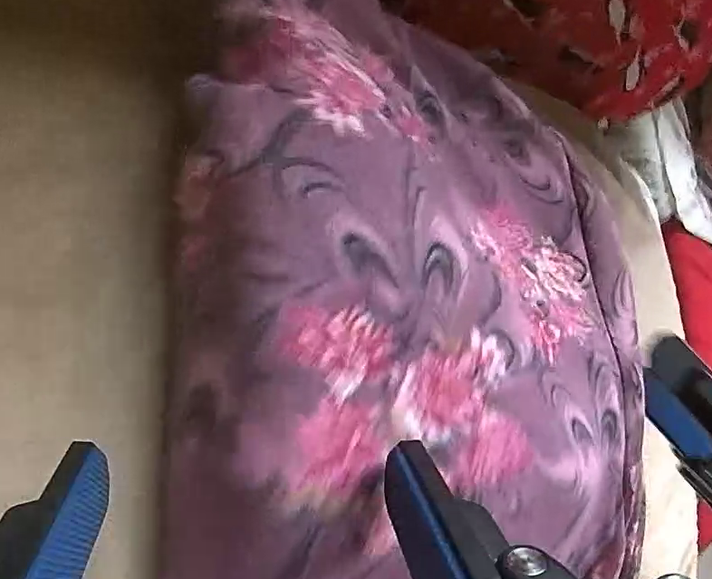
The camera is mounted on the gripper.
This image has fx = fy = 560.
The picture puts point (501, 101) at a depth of 22 centimeters.
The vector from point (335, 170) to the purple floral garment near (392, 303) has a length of 4 centimeters.
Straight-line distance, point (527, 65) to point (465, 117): 25 centimeters.
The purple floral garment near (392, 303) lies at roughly 14 centimeters from the camera.
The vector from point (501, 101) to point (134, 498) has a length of 20 centimeters.
